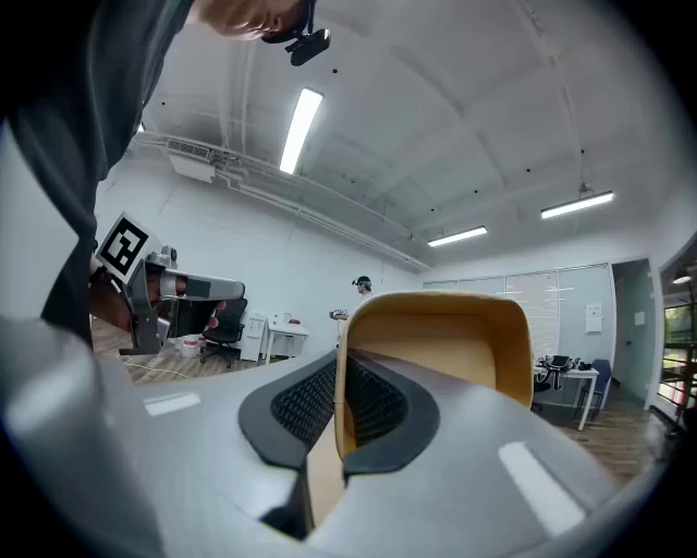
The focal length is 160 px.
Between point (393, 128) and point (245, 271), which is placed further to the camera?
point (245, 271)

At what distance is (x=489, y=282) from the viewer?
3093 millimetres

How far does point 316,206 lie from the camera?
3.329 metres

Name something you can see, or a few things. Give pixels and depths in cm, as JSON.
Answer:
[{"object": "food container", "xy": [437, 348], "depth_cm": 12.3}]

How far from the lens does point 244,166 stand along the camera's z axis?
92.23 inches

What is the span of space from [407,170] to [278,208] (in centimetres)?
266.4

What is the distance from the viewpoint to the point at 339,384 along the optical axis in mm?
94

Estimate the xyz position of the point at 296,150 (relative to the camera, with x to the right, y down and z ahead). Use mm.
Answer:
(-627, -1504, 1678)

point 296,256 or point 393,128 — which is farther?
point 296,256

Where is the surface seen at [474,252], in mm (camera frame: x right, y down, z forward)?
(3205, -561, 3564)

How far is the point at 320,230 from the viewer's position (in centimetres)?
357.7

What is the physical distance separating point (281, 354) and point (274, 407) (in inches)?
133.55

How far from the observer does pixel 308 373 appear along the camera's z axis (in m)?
0.078

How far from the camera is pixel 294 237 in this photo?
129.37 inches

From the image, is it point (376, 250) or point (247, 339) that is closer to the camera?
point (247, 339)

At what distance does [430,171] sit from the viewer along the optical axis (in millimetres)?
2594

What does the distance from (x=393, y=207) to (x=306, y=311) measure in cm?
321.9

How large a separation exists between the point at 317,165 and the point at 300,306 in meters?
2.872
